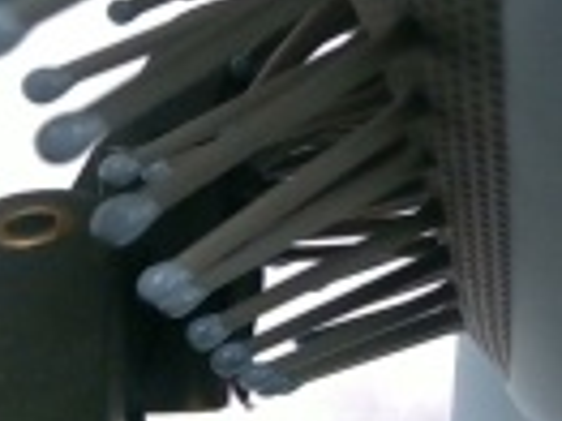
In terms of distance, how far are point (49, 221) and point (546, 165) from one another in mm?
45

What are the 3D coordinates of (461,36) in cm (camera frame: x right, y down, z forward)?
(1.2, -1.2, 6.1)

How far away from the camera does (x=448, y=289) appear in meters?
0.09

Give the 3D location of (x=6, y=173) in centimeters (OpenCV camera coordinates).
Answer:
(-7.3, -1.0, 25.9)

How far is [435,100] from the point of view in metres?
0.07

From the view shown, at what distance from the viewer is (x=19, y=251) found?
8.0 centimetres

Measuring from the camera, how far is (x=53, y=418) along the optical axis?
6.2 cm

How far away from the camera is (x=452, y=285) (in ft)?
0.29

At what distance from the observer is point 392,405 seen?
24.4cm

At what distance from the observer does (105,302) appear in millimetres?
73

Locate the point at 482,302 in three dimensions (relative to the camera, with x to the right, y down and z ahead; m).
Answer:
(0.019, 0.008, 0.084)

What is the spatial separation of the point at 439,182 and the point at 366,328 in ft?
0.06

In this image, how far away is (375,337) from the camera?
9.1 cm

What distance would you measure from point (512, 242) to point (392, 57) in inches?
0.70

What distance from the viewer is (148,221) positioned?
0.247 feet
